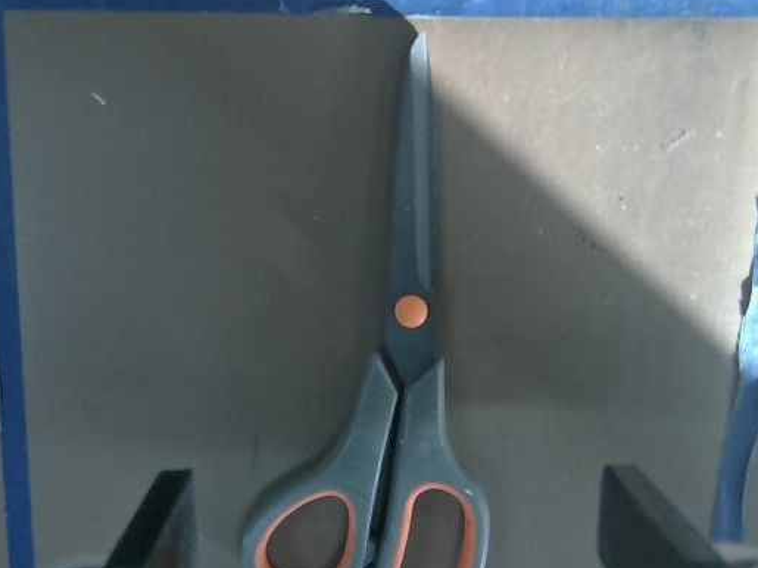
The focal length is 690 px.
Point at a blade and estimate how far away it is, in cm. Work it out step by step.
Pixel: (411, 345)
Edge pixels: (409, 383), (419, 36)
Apparent span = √((419 − 409)² + (383 − 36)²) = 347 px
Actual span ≈ 10.4 cm
Depth = focal length × actual span / apparent span = 690 × 10.4 / 347 = 20.7 cm
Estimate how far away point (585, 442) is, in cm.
22.0
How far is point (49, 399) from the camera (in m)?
0.237
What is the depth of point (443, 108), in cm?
20.5
